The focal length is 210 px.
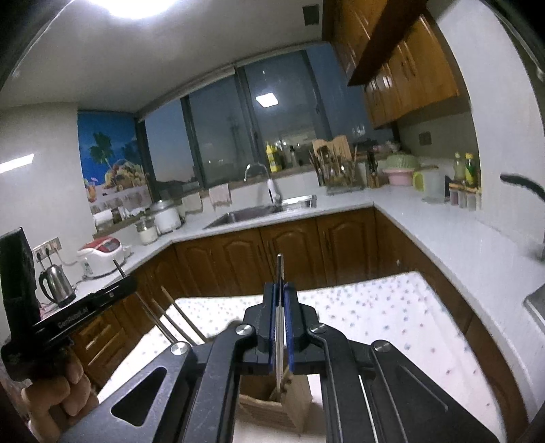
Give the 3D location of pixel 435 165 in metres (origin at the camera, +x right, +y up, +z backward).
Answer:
(1.073, 0.468, -1.072)

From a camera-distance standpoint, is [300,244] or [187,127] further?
[187,127]

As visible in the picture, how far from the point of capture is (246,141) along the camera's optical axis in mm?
1841

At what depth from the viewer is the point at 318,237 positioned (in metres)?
1.256

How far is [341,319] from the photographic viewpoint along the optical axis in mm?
429

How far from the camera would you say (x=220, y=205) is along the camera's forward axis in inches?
74.29

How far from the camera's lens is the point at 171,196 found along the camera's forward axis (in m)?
2.142

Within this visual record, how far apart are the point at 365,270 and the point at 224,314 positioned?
1.026 m

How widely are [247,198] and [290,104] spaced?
965 millimetres

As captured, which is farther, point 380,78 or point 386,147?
point 386,147

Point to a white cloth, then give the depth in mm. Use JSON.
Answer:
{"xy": [392, 307], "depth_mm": 406}

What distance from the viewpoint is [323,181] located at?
1483mm

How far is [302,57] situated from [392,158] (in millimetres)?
1301

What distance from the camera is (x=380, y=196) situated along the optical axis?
1.164 meters

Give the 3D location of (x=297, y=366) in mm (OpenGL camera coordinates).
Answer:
(7, -46, -63)

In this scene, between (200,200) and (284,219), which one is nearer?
(284,219)

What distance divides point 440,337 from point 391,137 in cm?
181.0

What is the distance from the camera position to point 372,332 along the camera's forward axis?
360 millimetres

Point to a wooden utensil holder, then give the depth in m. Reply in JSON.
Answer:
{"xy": [273, 409], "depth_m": 0.179}
